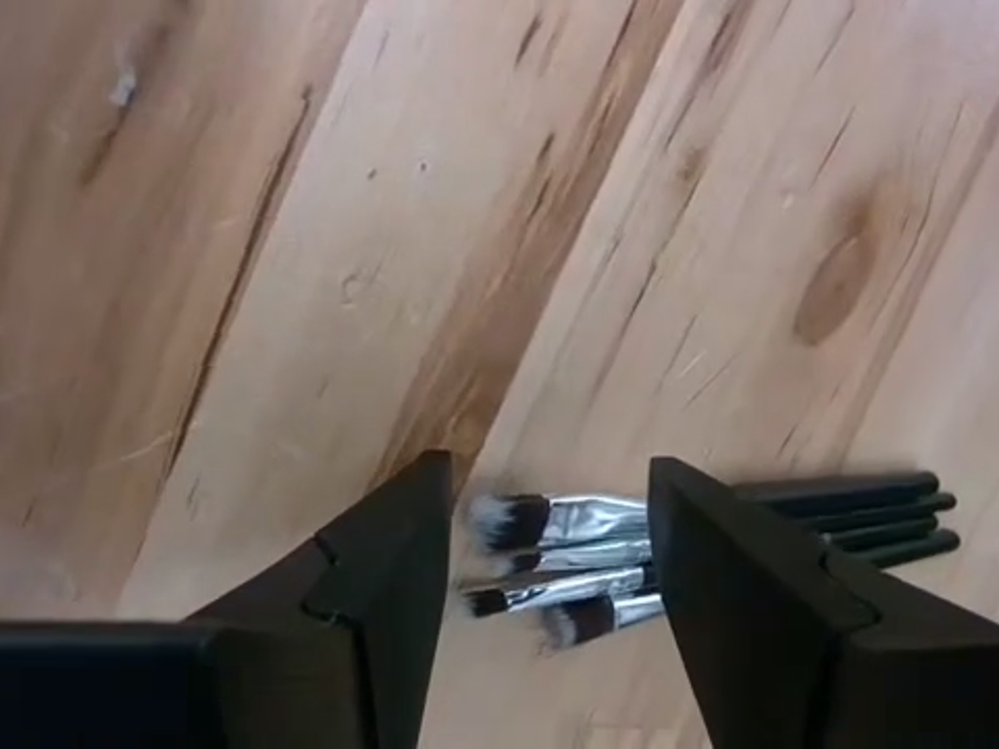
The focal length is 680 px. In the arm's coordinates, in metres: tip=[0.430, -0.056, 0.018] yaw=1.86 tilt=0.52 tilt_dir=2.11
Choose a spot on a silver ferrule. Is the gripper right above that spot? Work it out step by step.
Silver ferrule: pixel (590, 517)
Spot straight below the gripper: (548, 496)
Offset right in the picture ≈ 0.008 m
Offset up in the picture ≈ -0.007 m
Picture right, in the arm's axes = (cos(yaw), sin(yaw)) = (cos(1.86), sin(1.86)) = (-0.285, 0.958)
Picture up, in the arm's axes = (-sin(yaw), cos(yaw)) = (-0.958, -0.285)
Move = offset right × picture right + offset up × picture up = 0.008 × (-0.285, 0.958) + (-0.007) × (-0.958, -0.285) = (0.004, 0.010) m
Target = tip + move = (0.430, -0.056) + (0.004, 0.010) = (0.434, -0.046) m
Length of the move = √(0.004² + 0.010²) = 0.011 m
Lined up (within 0.02 m)? 0.011 < 0.02, so yes
